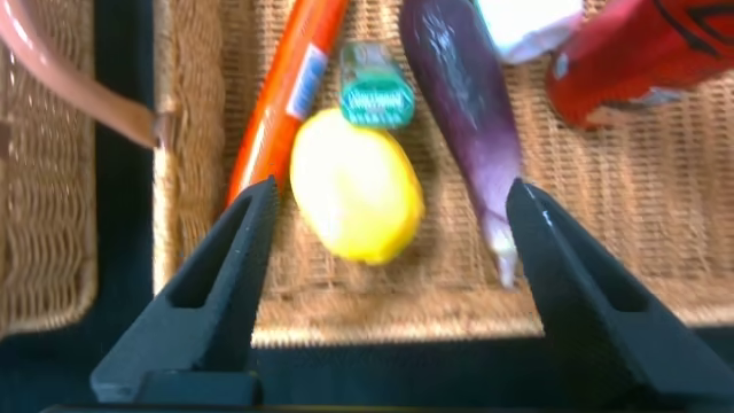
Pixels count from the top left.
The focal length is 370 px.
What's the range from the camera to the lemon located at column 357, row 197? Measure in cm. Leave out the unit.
17.3
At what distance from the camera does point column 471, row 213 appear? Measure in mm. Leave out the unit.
230
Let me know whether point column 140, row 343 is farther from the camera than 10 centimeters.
no
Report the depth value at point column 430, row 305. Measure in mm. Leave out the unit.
193
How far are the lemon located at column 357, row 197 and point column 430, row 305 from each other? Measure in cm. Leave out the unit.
7.0
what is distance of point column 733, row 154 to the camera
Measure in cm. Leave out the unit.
23.1
